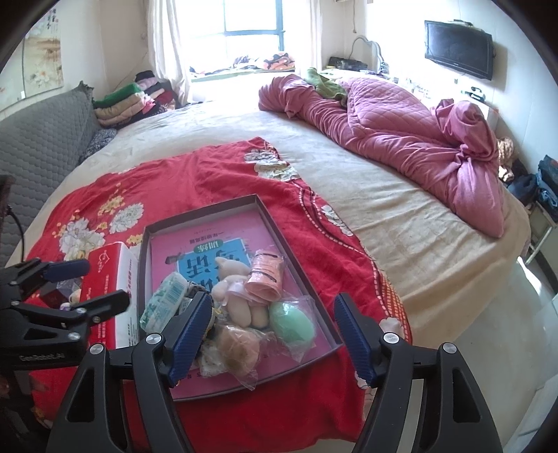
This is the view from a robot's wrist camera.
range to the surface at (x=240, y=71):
2.181 m
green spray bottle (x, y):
not found
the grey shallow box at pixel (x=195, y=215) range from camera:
0.380 m
